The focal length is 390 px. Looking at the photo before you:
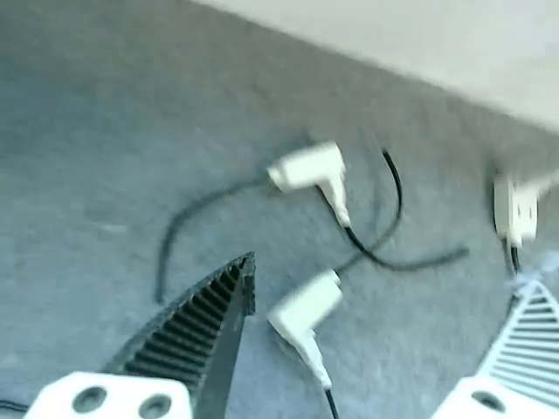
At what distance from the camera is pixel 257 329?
0.276 metres

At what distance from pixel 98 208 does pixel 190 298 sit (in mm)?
193

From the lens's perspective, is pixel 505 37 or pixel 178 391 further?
pixel 505 37

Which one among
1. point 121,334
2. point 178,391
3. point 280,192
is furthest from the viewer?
point 280,192

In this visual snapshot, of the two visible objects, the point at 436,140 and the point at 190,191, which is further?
the point at 436,140

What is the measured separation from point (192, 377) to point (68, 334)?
0.673ft

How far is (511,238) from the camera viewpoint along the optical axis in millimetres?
352

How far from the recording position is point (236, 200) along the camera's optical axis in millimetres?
294

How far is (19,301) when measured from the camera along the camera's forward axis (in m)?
0.246

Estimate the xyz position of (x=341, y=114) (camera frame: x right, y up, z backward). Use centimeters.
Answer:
(5.3, 8.1, -33.6)

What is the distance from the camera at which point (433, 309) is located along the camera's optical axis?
312 millimetres

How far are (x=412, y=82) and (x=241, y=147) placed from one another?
179 millimetres

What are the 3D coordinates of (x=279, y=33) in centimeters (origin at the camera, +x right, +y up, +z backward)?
(0.1, 15.1, -33.9)

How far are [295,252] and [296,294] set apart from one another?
0.037m

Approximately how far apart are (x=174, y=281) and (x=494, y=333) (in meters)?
0.256

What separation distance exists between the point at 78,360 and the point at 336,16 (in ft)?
1.083

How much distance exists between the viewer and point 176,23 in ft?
1.044

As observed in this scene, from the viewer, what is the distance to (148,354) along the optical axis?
0.284 feet

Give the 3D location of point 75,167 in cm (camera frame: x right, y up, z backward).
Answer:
(-14.0, 3.0, -27.2)

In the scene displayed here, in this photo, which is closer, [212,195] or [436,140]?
[212,195]

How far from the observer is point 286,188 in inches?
11.63

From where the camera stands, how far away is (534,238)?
0.359 m

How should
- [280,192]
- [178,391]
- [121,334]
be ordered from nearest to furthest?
[178,391]
[121,334]
[280,192]
